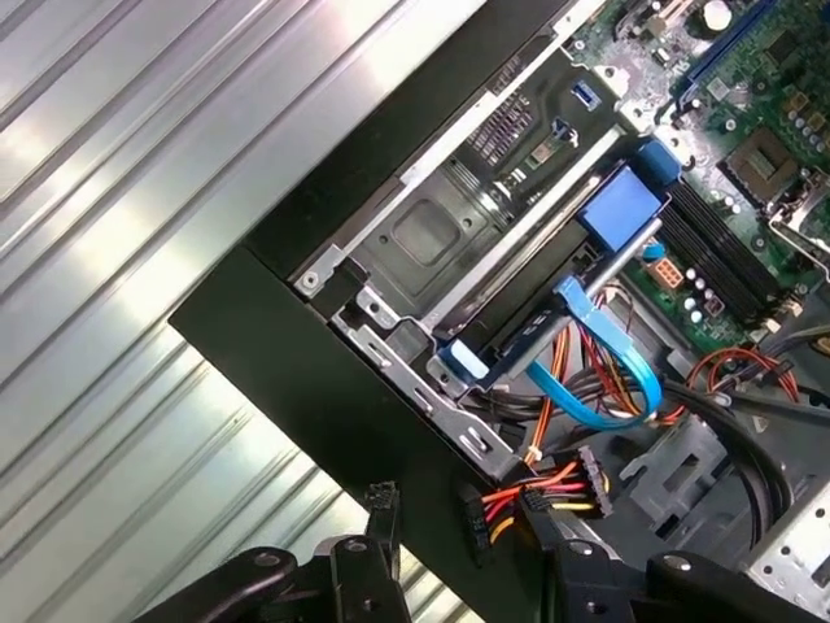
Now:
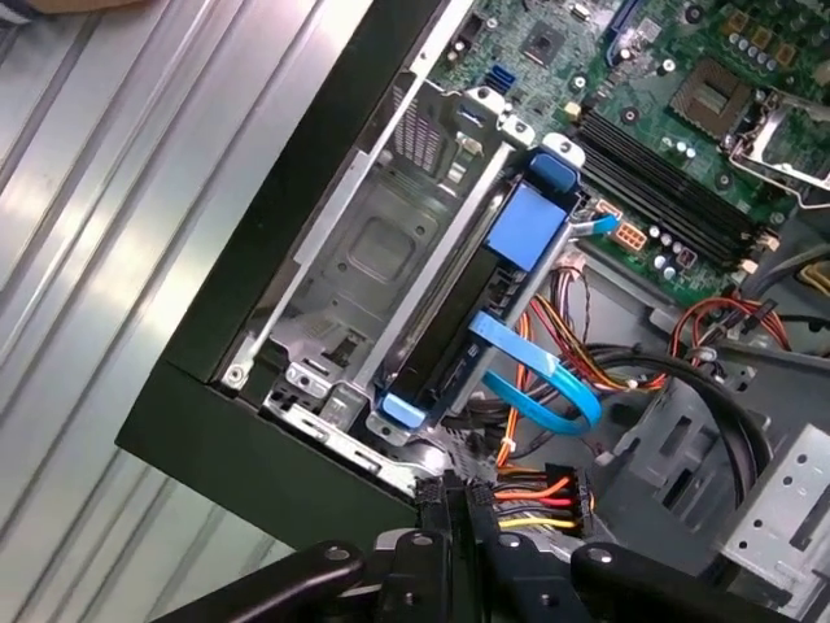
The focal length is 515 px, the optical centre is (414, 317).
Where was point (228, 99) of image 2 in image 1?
[310, 52]
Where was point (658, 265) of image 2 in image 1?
[687, 307]
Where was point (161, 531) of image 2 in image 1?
[127, 471]
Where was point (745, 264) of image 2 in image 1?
[768, 322]
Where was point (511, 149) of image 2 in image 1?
[622, 133]
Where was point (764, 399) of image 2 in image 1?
[777, 447]
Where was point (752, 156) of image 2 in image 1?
[790, 225]
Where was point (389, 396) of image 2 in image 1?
[457, 342]
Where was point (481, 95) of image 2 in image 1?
[608, 73]
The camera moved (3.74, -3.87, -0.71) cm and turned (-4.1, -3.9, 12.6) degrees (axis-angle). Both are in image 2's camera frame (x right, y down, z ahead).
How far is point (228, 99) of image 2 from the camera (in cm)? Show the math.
In image 1: (310, 52)
Lens distortion: small
Without the rotation = (310, 52) rotated by (4.1, 3.9, -12.6) degrees = (282, 35)
Disparity in y = 35 - 99 = -64 px
Pixels from centre = 35 - 317 = -282 px
Depth = (focal length * move down - pixels from centre * move ahead) / disparity = (515 * (-3.87) - (-282) * (-0.71)) / (-64) = (-1993.05 - 200.22) / (-64) = -2193.27 / (-64) = 34.3 cm
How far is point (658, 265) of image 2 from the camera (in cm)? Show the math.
In image 1: (687, 307)
Lens distortion: small
Without the rotation = (687, 307) rotated by (4.1, 3.9, -12.6) degrees = (722, 203)
Disparity in x = 722 - 658 = 64 px
Pixels from centre = 722 - 414 = 308 px
Depth = (focal length * move right - pixels from centre * move ahead) / disparity = (515 * 3.74 - 308 * (-0.71)) / 64 = (1926.1 - (-218.68)) / 64 = 2144.78 / 64 = 33.5 cm
